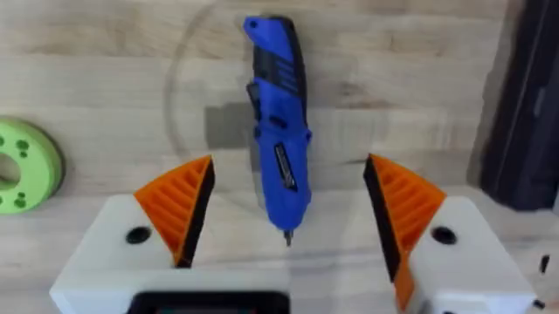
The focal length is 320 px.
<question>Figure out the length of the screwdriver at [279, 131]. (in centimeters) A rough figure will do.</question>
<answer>Around 21 centimeters long.</answer>
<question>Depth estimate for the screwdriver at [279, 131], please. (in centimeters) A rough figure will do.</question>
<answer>29 centimeters.</answer>
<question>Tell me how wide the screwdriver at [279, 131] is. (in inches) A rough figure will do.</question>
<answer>2 inches wide.</answer>
